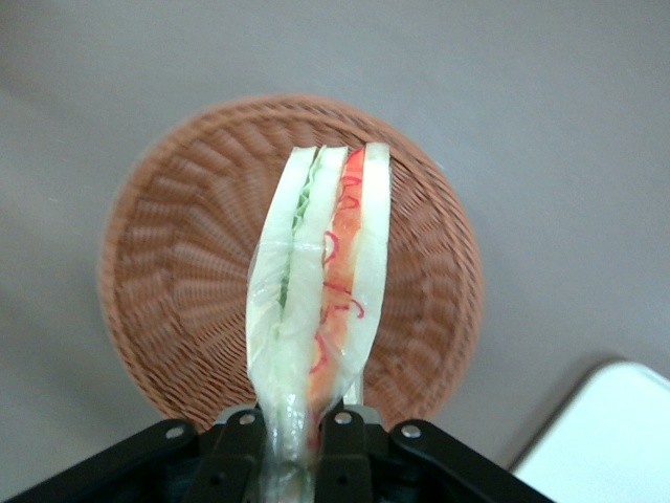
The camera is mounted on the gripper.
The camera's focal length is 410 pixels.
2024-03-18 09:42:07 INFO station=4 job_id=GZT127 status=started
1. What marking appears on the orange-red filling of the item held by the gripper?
Thin, squiggly red lines
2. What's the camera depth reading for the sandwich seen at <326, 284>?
14.1 centimeters
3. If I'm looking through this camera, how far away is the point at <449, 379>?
30.3 centimeters
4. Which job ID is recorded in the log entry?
GZT127
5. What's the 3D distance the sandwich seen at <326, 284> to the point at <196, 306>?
25.0 centimeters
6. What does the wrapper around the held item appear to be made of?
The wrapper appears to be made of clear plastic film.
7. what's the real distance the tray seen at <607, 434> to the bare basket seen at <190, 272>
39.6 centimeters
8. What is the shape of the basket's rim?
The rim of the basket is round.
